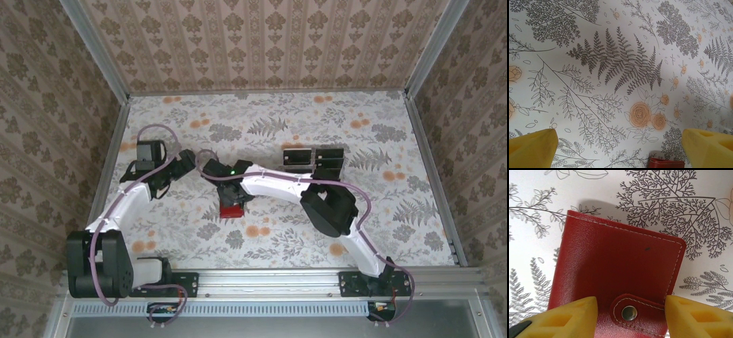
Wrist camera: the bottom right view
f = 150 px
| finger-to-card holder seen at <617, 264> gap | 1 inch |
